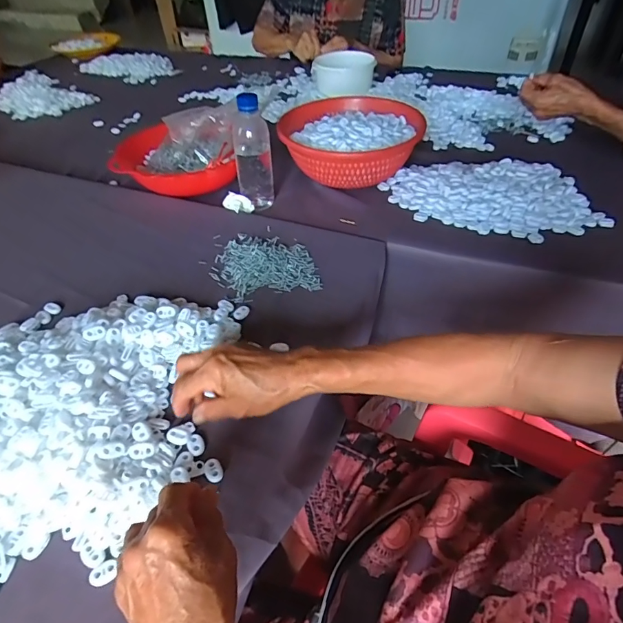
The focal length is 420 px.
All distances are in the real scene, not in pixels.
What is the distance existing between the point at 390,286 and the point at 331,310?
0.197 meters

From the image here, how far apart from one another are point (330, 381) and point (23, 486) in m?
0.280

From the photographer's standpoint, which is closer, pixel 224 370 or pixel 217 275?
pixel 224 370

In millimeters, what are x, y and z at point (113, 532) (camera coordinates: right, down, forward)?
(-165, 184, 342)

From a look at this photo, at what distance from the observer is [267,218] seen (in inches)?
28.07

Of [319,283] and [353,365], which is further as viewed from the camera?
[319,283]

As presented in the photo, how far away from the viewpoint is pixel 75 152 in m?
1.004

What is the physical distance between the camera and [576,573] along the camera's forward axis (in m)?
0.210

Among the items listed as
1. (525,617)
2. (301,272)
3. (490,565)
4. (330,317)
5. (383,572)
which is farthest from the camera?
(301,272)

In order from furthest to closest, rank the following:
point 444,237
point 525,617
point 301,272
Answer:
point 444,237, point 301,272, point 525,617

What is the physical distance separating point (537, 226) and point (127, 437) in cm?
63.7

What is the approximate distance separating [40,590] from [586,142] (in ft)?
3.575

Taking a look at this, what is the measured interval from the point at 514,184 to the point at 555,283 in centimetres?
20.5

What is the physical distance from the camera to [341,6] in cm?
130.2

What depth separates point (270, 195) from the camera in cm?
77.7

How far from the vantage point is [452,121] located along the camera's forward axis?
3.170 ft

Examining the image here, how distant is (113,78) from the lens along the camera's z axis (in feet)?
4.493

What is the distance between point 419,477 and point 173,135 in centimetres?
66.1

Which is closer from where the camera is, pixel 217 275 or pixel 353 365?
pixel 353 365

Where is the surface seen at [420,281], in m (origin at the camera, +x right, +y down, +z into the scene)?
(0.178, -0.047, 0.683)

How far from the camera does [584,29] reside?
6.502 feet

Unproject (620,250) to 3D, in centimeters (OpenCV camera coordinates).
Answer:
(46.6, -9.0, 63.1)

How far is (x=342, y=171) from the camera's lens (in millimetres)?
722
